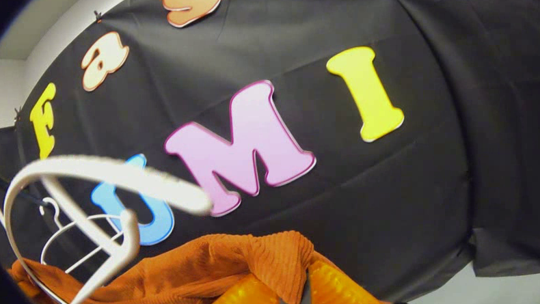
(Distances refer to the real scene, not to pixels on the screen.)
[request] Distance, the spot at pixel x=474, y=146 to the spot at pixel x=242, y=228?
[reply] About 88.7cm.
[request] Give me the range from the camera to the spot at pixel x=242, y=228.
[reply] About 60.6cm.
[request] How far is the spot at pixel x=255, y=232 away from the spot at pixel x=353, y=3?
[reply] About 91.9cm.
[request] Say the depth of the spot at pixel x=353, y=3.
[reply] About 54.6cm.
